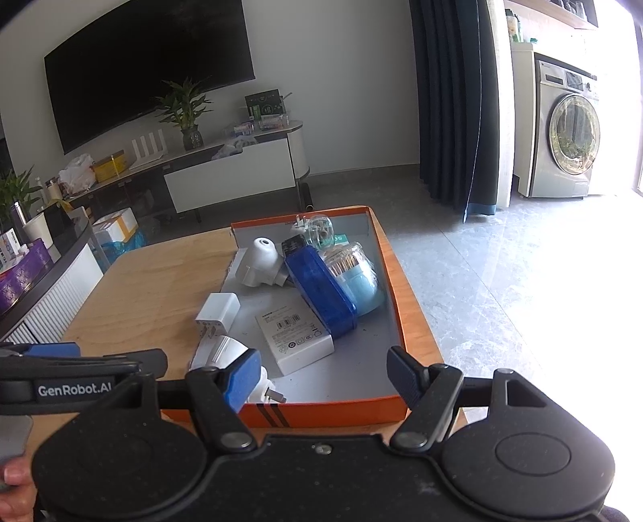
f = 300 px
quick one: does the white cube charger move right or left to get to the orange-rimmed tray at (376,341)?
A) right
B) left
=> A)
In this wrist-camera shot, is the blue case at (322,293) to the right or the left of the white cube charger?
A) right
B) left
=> A)
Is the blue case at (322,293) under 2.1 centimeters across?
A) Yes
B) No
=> B)
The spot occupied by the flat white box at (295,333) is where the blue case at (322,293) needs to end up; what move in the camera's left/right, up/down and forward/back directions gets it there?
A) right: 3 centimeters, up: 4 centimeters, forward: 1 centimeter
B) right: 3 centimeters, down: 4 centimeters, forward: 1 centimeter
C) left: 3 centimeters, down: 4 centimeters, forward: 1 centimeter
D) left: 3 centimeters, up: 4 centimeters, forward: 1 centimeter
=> C)
